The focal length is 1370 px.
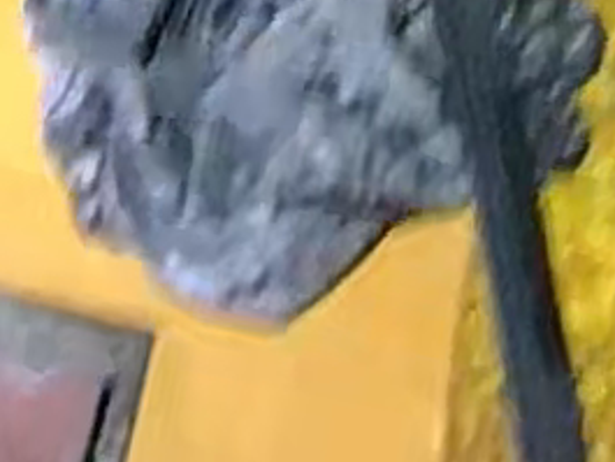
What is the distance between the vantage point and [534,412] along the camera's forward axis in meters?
0.74

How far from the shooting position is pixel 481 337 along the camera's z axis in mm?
755

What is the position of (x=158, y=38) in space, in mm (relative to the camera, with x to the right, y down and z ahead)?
(-83, -108, 770)

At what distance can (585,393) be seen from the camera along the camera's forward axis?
0.77m

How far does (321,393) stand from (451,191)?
0.425ft

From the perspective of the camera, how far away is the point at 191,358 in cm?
73.8

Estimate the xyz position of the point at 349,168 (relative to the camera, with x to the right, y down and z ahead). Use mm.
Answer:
(21, -33, 733)

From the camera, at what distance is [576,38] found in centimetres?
83.4

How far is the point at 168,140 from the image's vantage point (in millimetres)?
736

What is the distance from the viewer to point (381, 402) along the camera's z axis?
0.75m

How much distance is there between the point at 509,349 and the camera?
748mm

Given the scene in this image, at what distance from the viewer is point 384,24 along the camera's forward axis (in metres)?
0.77

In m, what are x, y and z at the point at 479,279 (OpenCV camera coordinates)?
(0.089, 0.025, 0.765)
